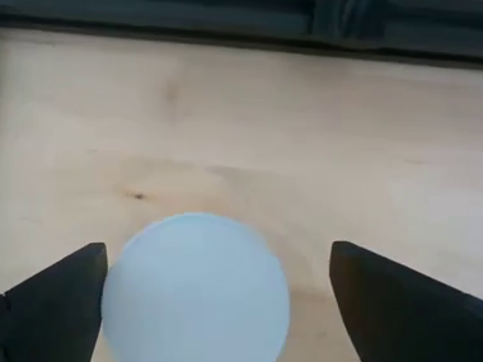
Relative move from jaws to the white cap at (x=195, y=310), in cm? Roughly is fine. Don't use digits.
One centimetre to the left; zero centimetres down; two centimetres back.

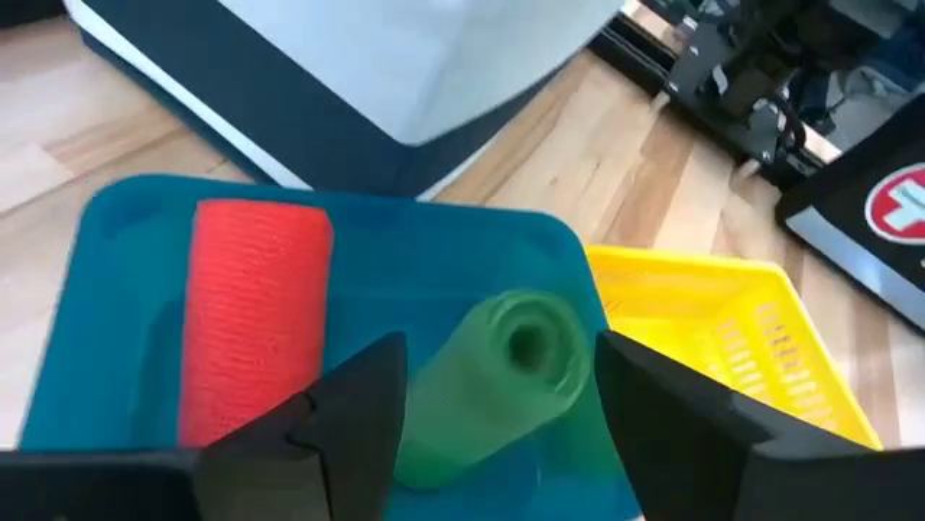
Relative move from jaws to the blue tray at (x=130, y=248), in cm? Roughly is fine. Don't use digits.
Thirteen centimetres to the left; one centimetre up; six centimetres forward.

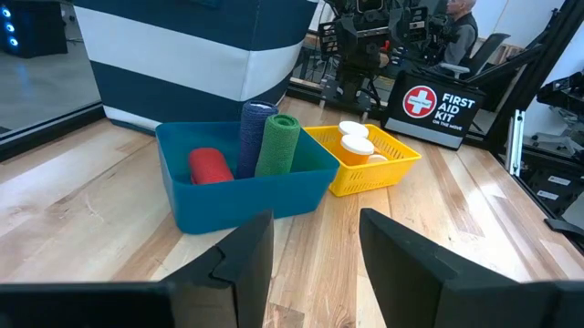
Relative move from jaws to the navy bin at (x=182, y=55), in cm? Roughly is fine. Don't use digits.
Fifteen centimetres to the left; six centimetres up; twenty-nine centimetres forward.

